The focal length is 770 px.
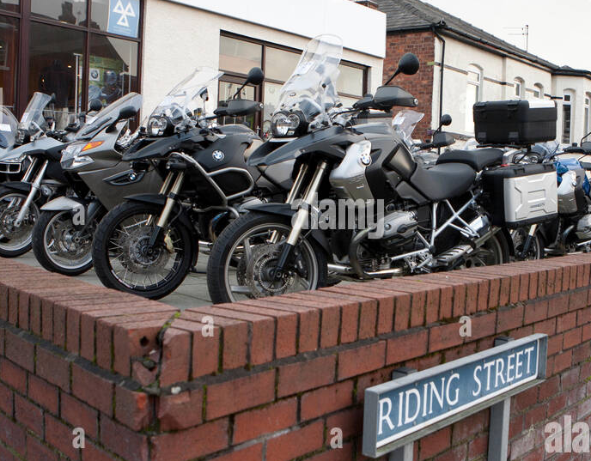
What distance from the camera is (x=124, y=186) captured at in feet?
16.8

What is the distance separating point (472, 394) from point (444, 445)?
0.78ft

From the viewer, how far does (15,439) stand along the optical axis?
2371mm

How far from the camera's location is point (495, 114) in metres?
5.82

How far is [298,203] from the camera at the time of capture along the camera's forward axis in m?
3.98

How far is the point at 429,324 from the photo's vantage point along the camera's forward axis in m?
2.70

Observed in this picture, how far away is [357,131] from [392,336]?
1978mm

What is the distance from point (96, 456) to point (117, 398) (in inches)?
8.9

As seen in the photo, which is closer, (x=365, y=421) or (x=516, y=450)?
(x=365, y=421)

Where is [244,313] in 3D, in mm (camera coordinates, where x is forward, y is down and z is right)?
(2137, 233, -141)

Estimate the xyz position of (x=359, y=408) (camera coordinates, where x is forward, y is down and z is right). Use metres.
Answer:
(2.39, 0.56, 0.20)

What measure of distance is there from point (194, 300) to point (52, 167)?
2095mm

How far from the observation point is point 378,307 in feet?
8.03

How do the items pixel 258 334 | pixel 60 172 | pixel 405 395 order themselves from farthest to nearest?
pixel 60 172, pixel 405 395, pixel 258 334

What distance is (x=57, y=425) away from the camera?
2.13m

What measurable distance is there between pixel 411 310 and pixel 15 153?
5293 mm

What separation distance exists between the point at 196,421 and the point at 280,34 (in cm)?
1375

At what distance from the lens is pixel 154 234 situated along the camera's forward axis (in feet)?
14.3

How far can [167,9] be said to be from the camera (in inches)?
508

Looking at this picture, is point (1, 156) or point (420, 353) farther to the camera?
point (1, 156)

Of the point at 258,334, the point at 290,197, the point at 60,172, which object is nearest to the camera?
the point at 258,334

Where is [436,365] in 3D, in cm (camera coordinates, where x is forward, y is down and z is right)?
(275, 49, 51)

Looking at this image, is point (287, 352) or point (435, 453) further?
point (435, 453)
